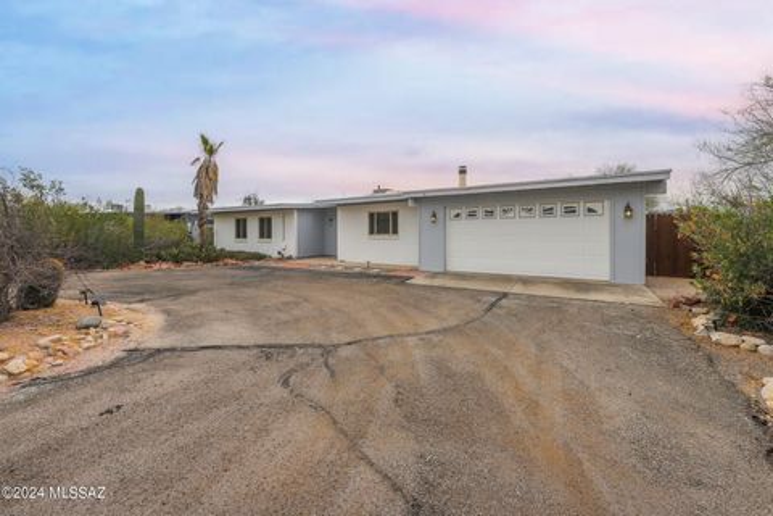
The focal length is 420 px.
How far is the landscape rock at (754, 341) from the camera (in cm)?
569.1
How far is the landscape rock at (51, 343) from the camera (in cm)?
537.5
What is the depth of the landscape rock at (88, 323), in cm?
627.7
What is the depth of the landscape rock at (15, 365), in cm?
458.8
